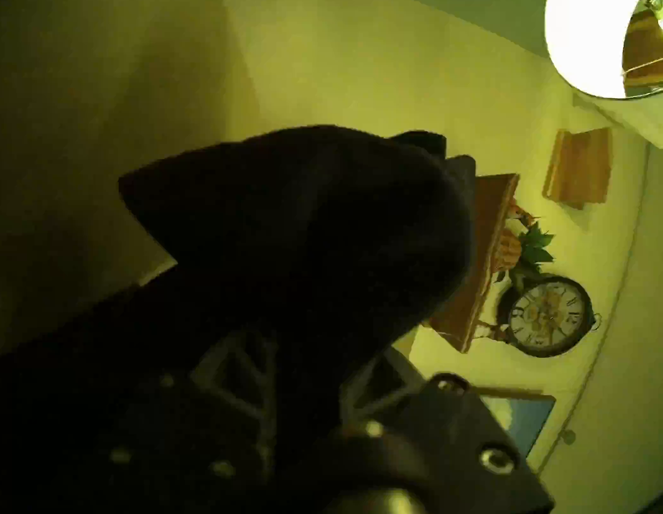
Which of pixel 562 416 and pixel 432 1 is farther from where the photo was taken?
pixel 562 416

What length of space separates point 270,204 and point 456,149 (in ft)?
4.04

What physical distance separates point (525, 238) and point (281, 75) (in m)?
1.05

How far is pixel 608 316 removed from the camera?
4.772 feet

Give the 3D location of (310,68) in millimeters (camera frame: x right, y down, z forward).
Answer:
(-68, -654, 1011)

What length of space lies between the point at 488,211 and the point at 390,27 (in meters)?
0.75

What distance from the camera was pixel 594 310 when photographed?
1.43 m

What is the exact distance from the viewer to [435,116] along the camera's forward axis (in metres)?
1.12

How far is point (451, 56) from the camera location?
108.8 centimetres

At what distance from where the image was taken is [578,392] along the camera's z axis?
1.51 m

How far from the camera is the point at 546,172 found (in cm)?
124.5

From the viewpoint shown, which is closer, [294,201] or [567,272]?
[294,201]

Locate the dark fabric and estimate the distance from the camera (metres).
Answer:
(301, 234), 0.109 metres

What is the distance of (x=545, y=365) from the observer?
141.9 cm

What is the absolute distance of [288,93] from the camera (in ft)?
3.33

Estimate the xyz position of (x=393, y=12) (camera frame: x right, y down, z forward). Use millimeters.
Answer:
(240, -897, 1020)

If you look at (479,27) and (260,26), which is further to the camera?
(479,27)

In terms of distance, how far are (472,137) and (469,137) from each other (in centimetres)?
1.6
